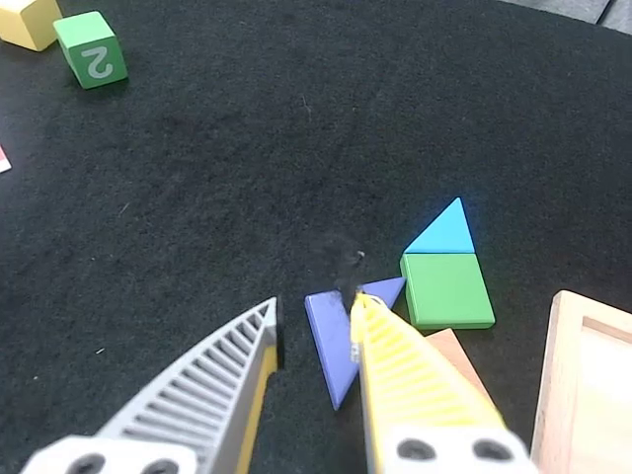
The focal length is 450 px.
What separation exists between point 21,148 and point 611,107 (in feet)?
1.129

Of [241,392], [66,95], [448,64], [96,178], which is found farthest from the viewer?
[448,64]

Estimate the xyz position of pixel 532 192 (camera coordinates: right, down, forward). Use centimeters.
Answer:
(12.0, -2.1, 23.9)

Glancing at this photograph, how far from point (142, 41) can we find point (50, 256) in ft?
0.526

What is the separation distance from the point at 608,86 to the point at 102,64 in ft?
1.036

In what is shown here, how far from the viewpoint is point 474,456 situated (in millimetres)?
69

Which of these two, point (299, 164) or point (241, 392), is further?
point (299, 164)

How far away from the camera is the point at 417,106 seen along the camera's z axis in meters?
0.272

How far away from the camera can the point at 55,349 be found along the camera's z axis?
0.179 metres

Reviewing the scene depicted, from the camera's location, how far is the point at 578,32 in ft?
1.076

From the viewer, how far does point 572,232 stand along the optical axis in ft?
0.741

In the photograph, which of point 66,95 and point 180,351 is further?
point 66,95

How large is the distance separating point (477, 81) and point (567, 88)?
0.191 ft

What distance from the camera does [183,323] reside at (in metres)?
0.188

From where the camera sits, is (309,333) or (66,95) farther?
(66,95)

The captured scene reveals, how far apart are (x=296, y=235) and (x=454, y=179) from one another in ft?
0.305

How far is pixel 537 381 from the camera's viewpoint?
0.602 feet

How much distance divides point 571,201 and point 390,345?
0.604 feet

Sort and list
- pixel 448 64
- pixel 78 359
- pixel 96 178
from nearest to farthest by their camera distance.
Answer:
pixel 78 359 < pixel 96 178 < pixel 448 64

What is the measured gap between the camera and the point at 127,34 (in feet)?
0.963

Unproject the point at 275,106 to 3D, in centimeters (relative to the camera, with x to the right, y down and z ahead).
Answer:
(-1.8, -7.4, 26.4)

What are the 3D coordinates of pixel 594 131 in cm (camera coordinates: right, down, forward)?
(17.2, -5.9, 26.8)

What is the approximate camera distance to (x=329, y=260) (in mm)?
209
